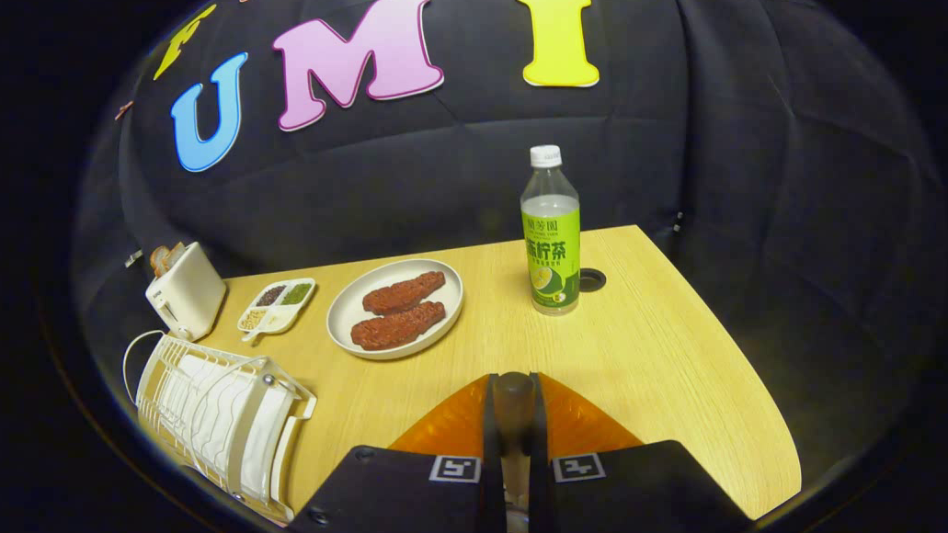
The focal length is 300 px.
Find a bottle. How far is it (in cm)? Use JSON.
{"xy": [548, 197], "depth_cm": 28.7}
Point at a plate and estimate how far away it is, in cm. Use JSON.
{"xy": [348, 314], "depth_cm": 38.1}
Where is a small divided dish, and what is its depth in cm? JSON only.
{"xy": [282, 296], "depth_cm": 42.3}
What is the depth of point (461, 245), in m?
0.642
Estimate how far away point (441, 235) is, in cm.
62.1
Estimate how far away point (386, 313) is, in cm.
38.0
